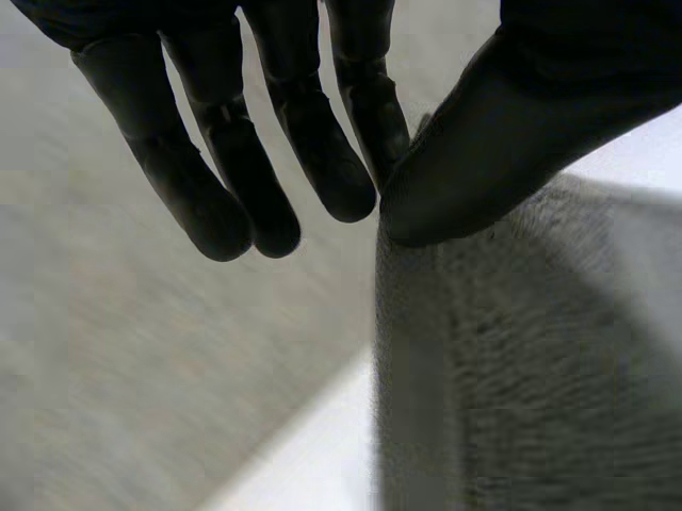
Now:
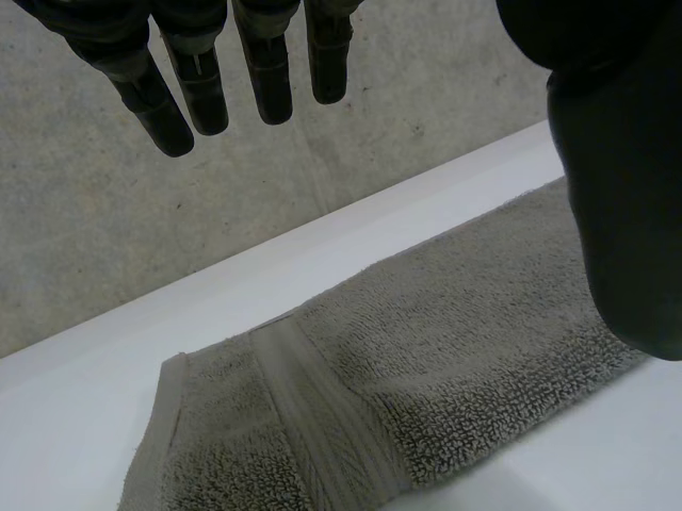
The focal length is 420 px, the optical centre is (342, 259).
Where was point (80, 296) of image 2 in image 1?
[207, 469]
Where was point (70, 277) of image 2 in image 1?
[192, 453]
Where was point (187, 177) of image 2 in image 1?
[272, 309]
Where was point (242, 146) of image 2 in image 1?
[317, 256]
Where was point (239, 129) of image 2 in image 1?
[308, 240]
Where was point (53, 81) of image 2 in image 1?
[121, 266]
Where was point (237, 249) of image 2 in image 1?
[345, 364]
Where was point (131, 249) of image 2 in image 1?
[241, 403]
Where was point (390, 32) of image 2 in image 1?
[429, 77]
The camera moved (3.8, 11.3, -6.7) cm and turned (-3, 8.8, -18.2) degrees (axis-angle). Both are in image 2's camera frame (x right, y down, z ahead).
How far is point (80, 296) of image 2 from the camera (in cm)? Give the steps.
In image 1: (207, 469)
Lens distortion: small
Without the rotation = (207, 469) rotated by (3, -8.8, 18.2) degrees = (76, 392)
Parallax in y = 392 − 296 = 96 px
Pixels from centre = 392 − 259 = 133 px
Depth = (focal length × move down − pixels from centre × move ahead) / parallax = (420 × 11.3 − 133 × (-6.7)) / 96 = (4746 − (-891.1)) / 96 = 5637.1 / 96 = 58.7 cm
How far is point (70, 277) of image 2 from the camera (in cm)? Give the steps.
In image 1: (192, 453)
Lens distortion: small
Without the rotation = (192, 453) rotated by (3, -8.8, 18.2) degrees = (65, 372)
Parallax in y = 372 − 277 = 95 px
Pixels from centre = 372 − 259 = 113 px
Depth = (focal length × move down − pixels from centre × move ahead) / parallax = (420 × 11.3 − 113 × (-6.7)) / 95 = (4746 − (-757.1)) / 95 = 5503.1 / 95 = 57.9 cm
